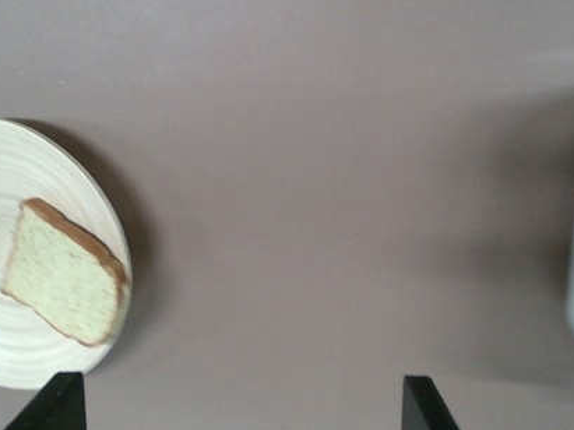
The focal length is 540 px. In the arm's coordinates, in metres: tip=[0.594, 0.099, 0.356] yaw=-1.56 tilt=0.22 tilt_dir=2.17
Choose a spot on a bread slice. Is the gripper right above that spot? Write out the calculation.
Bread slice: at (62, 272)
Where the gripper would land: (338, 166)
Gap right in the image ≈ -0.269 m
Gap up in the image ≈ -0.107 m
Image right, in the arm's axes = (cos(yaw), sin(yaw)) = (cos(-1.56), sin(-1.56)) = (0.011, -1.000)
Image up, in the arm's axes = (-sin(yaw), cos(yaw)) = (1.000, 0.011)
Move = gap right * image right + gap up * image up = -0.269 * (0.011, -1.000) + (-0.107) * (1.000, 0.011) = (-0.110, 0.268) m
Goal = tip + move = (0.594, 0.099) + (-0.110, 0.268) = (0.484, 0.367) m
Distance to move = sqrt((-0.110)^2 + 0.268^2) = 0.290 m
Lined up (within 0.02 m)? 0.290 >= 0.02, so no
